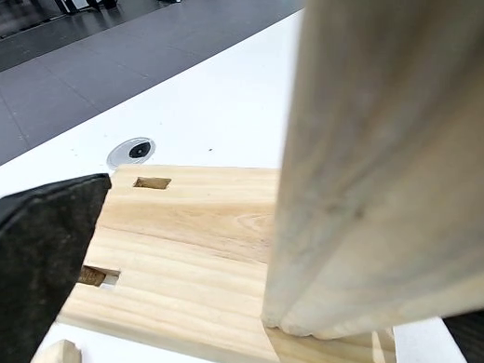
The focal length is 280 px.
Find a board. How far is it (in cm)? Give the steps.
Pixel: (181, 243)
Opposite edges: (223, 362), (271, 170)
Apparent size = √((271 − 223)² + (362 − 170)²) = 198 px
Real size ≈ 14.8 cm
Depth = focal length × real size ÷ apparent size = 280 × 14.8 ÷ 198 = 20.9 cm
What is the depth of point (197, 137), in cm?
37.5
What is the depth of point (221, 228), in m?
0.211
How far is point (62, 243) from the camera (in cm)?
7.1
